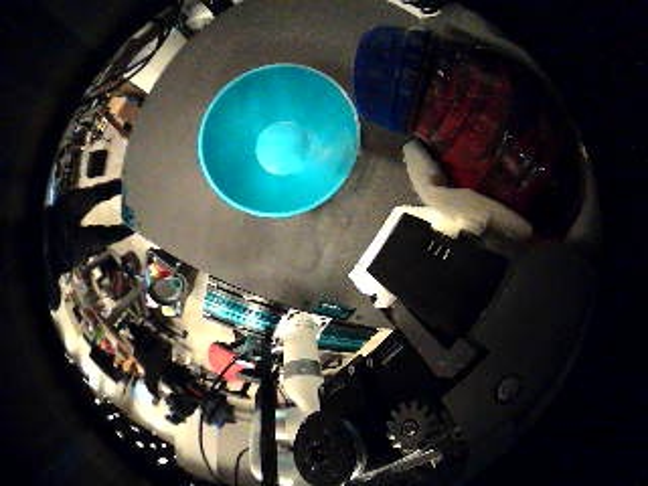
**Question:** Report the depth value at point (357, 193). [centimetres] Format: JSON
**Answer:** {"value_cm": 23.7}

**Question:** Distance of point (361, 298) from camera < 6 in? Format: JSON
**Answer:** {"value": false}

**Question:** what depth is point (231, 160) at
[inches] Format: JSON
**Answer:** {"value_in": 6.4}

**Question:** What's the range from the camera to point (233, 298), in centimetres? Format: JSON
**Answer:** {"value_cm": 39.3}

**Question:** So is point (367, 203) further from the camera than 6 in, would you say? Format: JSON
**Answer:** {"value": true}

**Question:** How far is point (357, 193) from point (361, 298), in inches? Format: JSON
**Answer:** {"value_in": 8.0}

